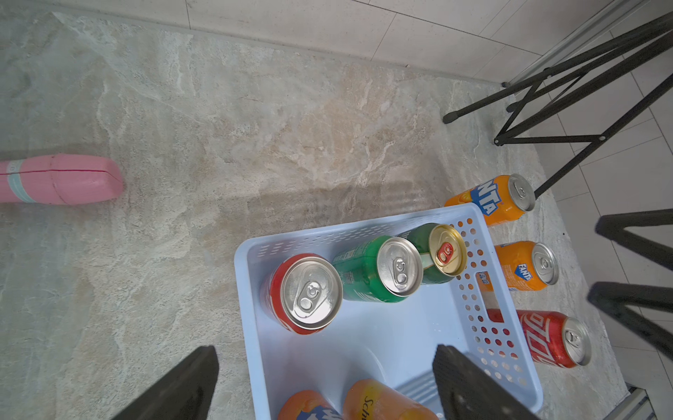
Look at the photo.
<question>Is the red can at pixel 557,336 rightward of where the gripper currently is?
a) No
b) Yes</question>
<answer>b)</answer>
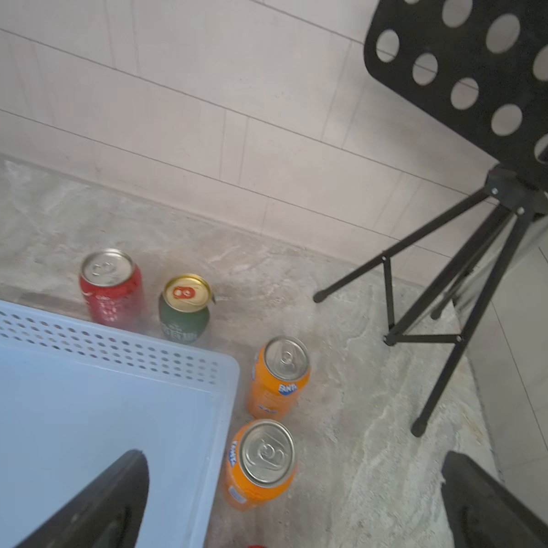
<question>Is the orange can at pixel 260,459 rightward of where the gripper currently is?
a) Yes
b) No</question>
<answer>b)</answer>
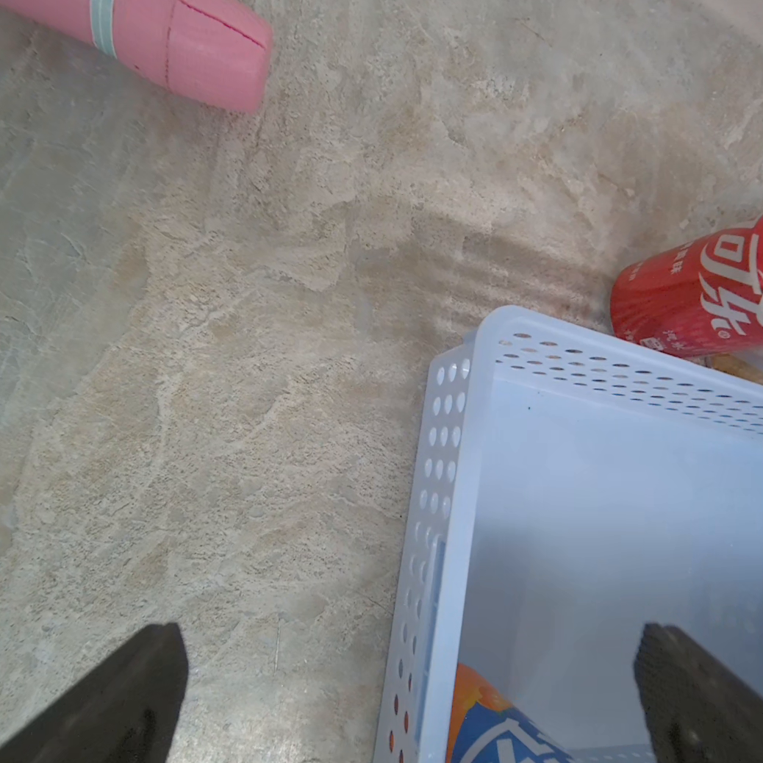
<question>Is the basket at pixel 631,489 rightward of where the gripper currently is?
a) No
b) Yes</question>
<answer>b)</answer>
